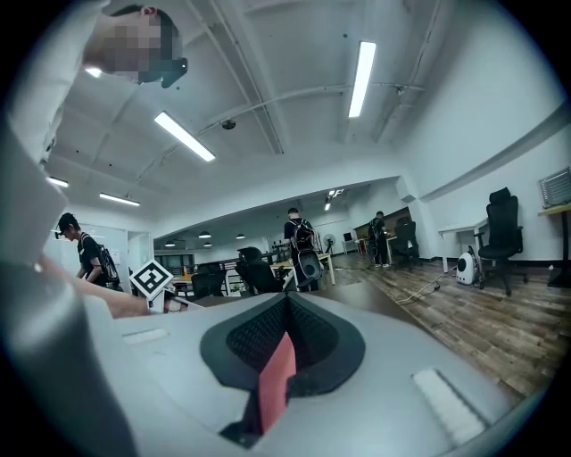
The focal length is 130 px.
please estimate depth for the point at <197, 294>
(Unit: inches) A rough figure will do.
60 in

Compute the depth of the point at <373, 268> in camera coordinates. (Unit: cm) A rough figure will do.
315 cm

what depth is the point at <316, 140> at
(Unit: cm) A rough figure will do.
288 cm

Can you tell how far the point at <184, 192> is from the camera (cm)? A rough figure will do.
350 cm

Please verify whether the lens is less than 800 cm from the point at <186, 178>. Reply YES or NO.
YES

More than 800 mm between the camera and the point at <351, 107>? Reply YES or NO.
YES

